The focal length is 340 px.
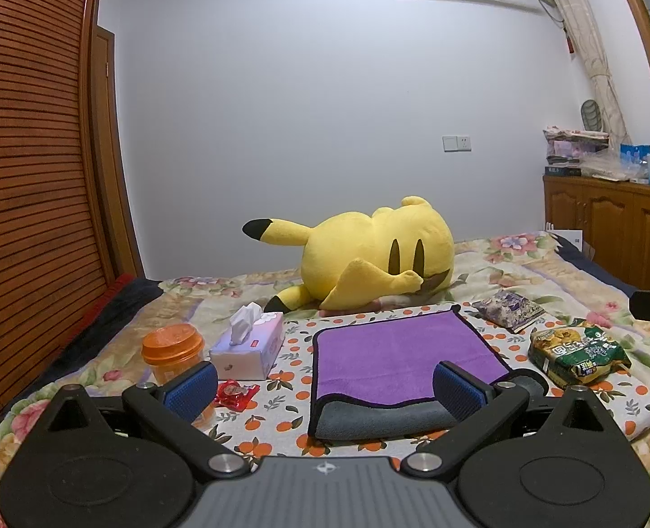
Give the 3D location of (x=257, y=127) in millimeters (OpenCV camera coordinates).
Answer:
(-370, -762, 1726)

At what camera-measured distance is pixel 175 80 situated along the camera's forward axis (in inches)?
64.71

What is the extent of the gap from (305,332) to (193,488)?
2.026ft

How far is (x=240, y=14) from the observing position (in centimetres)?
154.0

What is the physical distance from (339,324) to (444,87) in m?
1.630

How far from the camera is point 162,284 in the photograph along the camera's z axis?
3.451 feet

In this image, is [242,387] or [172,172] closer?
[242,387]

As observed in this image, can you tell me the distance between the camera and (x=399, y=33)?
1.568 m

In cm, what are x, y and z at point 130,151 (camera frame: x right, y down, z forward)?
(-120.1, -71.7, 175.2)

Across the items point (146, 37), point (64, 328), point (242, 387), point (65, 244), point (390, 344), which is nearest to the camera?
point (242, 387)

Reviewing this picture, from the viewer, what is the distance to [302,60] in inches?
64.02

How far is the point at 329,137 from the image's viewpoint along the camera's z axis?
5.694ft

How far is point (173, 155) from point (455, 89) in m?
1.675

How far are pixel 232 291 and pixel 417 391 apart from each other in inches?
28.51

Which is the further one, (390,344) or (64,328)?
(64,328)

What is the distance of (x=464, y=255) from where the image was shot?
1.041 meters

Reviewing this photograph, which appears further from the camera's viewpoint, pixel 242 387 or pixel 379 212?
pixel 379 212

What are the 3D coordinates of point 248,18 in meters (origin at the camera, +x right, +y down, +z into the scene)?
(-0.449, -1.458, 1.549)

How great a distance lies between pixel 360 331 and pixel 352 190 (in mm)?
1295

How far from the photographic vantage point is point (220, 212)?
1.846 meters

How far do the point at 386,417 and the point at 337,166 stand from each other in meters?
1.587

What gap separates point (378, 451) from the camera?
326 millimetres

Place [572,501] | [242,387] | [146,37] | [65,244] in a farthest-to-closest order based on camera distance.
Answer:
[146,37] → [65,244] → [242,387] → [572,501]
